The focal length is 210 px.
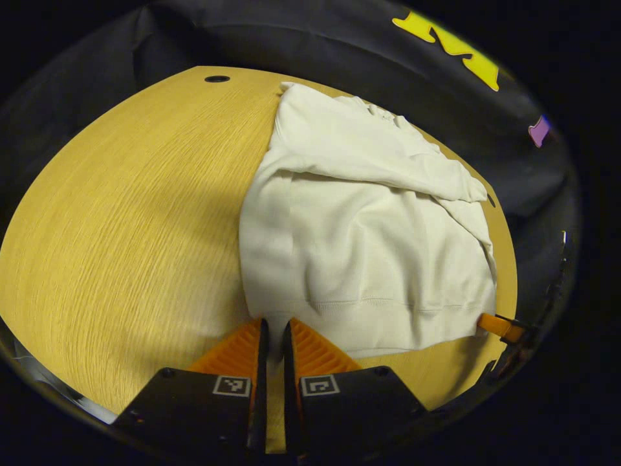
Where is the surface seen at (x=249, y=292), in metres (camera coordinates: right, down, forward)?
(-0.042, 0.048, 0.137)

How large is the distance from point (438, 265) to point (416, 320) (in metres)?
0.08

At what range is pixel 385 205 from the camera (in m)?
0.21

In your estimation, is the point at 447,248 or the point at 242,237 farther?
the point at 447,248

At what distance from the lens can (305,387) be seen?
0.06m

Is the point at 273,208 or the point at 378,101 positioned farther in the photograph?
the point at 378,101

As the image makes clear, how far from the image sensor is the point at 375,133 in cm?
28.5

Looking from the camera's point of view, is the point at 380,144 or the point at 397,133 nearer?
the point at 380,144

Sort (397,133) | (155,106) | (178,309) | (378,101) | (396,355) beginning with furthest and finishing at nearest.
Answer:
(378,101) > (397,133) > (155,106) > (396,355) > (178,309)

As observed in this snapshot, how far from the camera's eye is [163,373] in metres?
0.05

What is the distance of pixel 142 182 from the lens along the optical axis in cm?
14.0

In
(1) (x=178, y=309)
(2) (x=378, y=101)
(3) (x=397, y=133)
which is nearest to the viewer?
(1) (x=178, y=309)

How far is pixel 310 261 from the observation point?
6.23 inches

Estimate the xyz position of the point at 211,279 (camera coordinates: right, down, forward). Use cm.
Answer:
(-7.0, 3.8, 13.2)

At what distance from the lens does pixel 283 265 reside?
0.15m

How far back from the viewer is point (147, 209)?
0.13 metres

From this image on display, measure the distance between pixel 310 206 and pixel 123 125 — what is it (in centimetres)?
30.8

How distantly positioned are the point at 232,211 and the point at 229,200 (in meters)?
0.01

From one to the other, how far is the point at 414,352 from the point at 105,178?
38.7 cm

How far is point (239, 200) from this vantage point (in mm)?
166

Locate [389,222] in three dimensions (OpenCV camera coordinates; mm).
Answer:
(82, -12, 202)

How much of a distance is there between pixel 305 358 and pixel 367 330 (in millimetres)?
80

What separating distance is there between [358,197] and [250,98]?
251 millimetres
